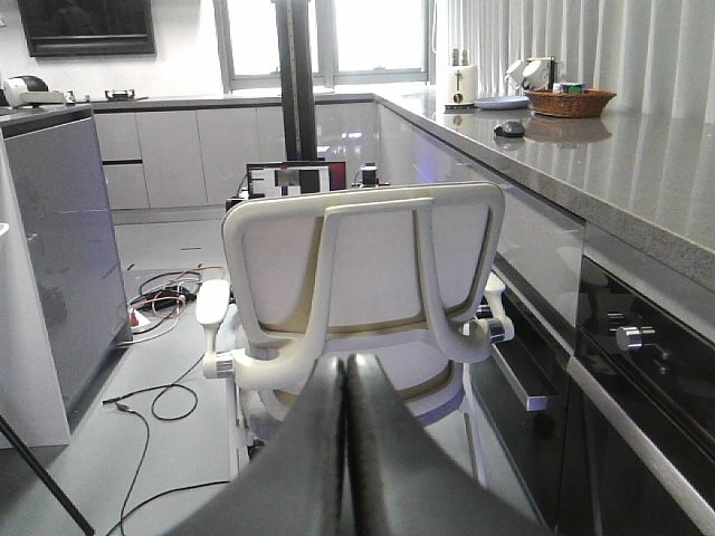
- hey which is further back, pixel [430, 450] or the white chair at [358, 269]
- the white chair at [358, 269]
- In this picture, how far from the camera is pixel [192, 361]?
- 2.071 m
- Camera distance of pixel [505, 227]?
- 1.221 m
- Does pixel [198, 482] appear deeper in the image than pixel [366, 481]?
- yes
